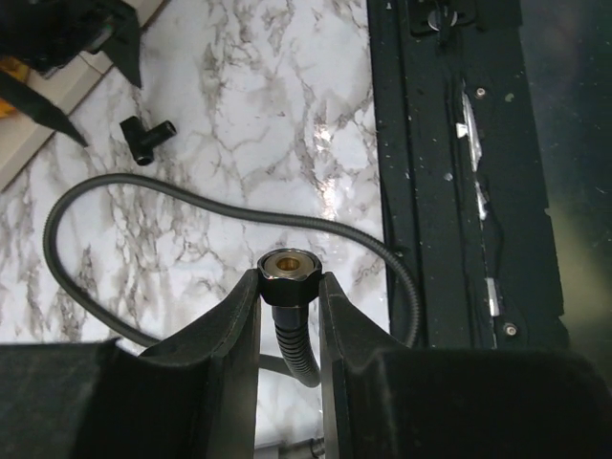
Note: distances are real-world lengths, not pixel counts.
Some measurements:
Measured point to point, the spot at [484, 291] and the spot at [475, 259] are 3 centimetres apart.
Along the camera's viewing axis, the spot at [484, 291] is 36 centimetres out.
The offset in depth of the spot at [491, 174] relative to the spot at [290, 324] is 23 centimetres.
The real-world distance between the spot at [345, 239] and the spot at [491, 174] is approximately 16 centimetres.
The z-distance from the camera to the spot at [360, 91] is 43 centimetres.
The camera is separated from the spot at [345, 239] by 40 centimetres.
